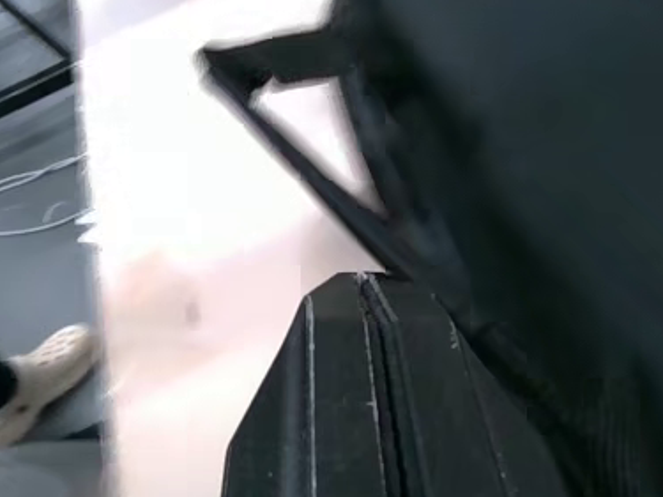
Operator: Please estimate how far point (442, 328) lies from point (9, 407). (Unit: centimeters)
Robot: 119.3 cm
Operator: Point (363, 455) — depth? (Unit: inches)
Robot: 2.4 in
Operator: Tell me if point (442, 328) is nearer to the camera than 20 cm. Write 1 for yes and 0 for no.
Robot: 1
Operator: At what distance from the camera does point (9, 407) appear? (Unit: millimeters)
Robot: 1111 mm
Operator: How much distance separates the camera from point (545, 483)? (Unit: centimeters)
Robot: 6.2 cm
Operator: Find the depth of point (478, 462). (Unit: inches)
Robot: 2.4 in
